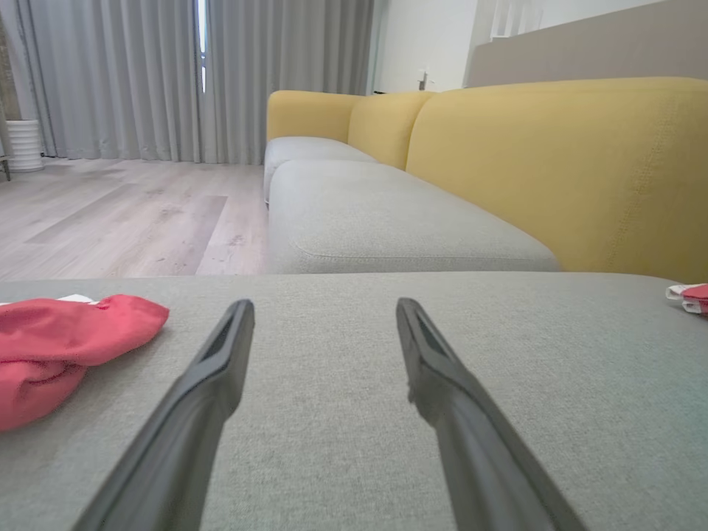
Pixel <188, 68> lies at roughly 10.2 feet from the camera.
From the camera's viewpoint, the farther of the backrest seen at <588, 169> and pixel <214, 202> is pixel <214, 202>.
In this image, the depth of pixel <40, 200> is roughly 6.0 feet.
